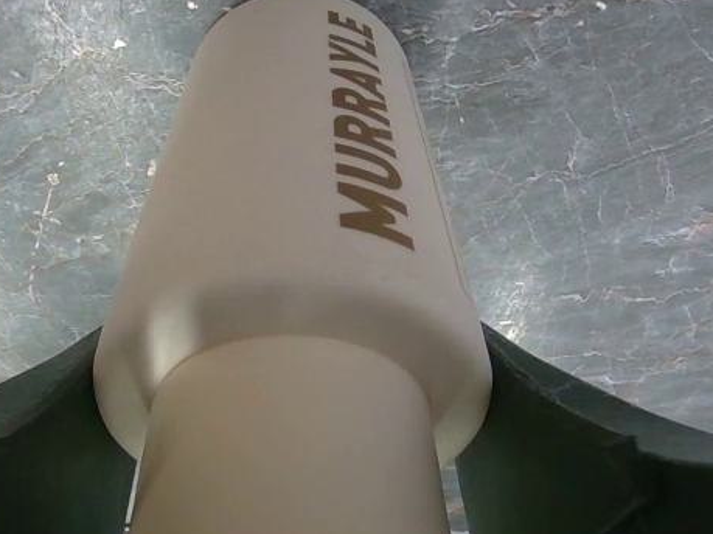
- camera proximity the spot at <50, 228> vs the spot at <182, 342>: The spot at <182, 342>
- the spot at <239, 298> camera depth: 89 mm
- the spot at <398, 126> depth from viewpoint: 134 mm
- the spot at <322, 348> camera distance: 90 mm
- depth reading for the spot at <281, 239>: 95 mm
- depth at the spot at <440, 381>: 100 mm
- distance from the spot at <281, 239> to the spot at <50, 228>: 165 mm
